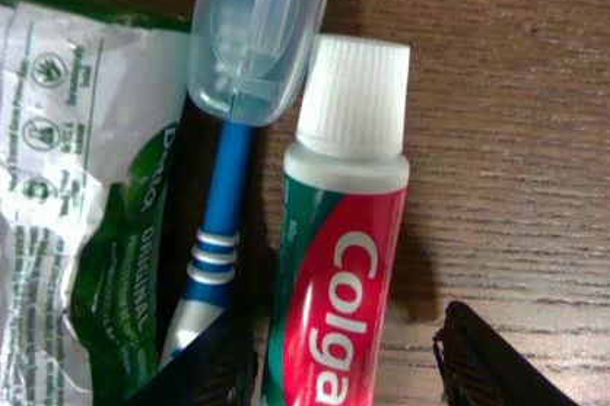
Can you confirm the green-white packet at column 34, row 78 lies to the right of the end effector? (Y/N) N
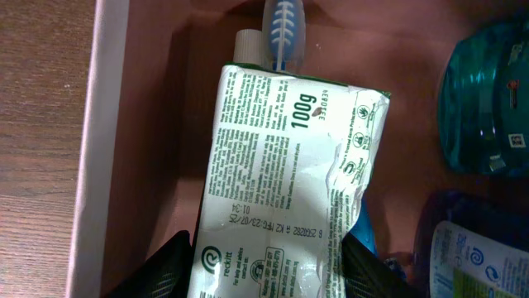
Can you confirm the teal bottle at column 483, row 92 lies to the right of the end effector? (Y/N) Y
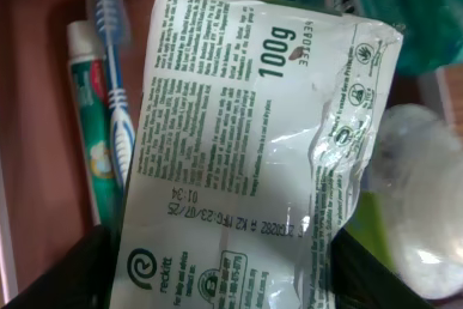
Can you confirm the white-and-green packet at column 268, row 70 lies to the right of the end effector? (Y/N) Y
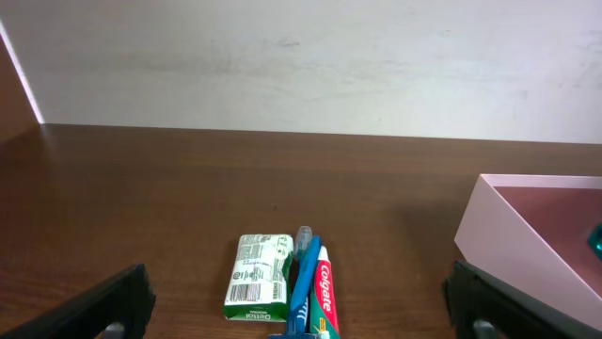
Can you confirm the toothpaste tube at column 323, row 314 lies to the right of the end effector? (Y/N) Y
